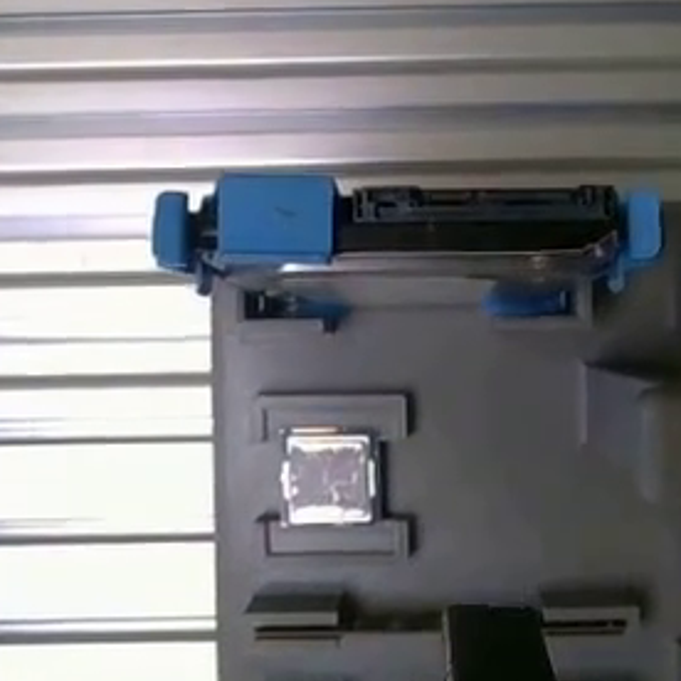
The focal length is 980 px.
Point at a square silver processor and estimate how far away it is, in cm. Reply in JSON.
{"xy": [331, 467], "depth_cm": 36.0}
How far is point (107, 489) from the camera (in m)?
0.38
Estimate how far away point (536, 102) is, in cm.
37.8
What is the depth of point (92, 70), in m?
0.38
